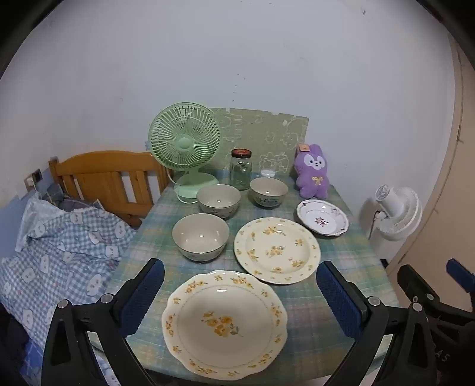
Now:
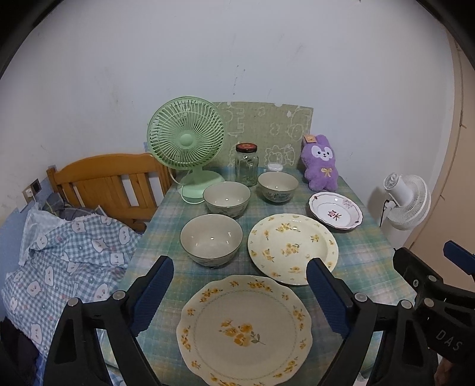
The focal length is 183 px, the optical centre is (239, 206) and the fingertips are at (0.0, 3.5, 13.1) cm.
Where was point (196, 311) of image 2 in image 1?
[181, 301]
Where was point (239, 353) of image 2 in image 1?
[217, 343]
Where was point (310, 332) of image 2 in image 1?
[285, 328]
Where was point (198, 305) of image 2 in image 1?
[183, 296]
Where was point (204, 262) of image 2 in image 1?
[193, 257]
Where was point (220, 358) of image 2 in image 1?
[200, 345]
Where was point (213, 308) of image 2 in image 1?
[197, 299]
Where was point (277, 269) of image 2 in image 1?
[259, 268]
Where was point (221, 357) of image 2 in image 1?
[200, 344]
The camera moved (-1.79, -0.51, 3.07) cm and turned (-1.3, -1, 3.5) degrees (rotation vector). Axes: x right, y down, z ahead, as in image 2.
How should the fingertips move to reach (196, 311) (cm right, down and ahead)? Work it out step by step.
In image 1: (181, 301)
Lens distortion: too large to triangulate
Depth by eye ~ 26.7 cm
Right of the camera ~ -7.3 cm
Down from the camera ~ 17.7 cm
From the fingertips = (right, down, depth) - fingertips = (-7.3, 17.7, 26.7) - (0.0, 3.5, 13.1) = (-7.3, 14.2, 13.6) cm
If I closed now, would that point be between the fingertips? no
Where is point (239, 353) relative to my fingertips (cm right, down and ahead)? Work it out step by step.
In image 1: (217, 343)
Lens distortion: too large to triangulate
Depth by eye ~ 22.1 cm
Right of the camera ~ -0.1 cm
Down from the camera ~ 23.3 cm
From the fingertips = (right, down, depth) - fingertips = (-0.1, 23.3, 22.1) - (0.0, 3.5, 13.1) = (-0.1, 19.8, 9.0) cm
If I closed now, would that point be between the fingertips? no
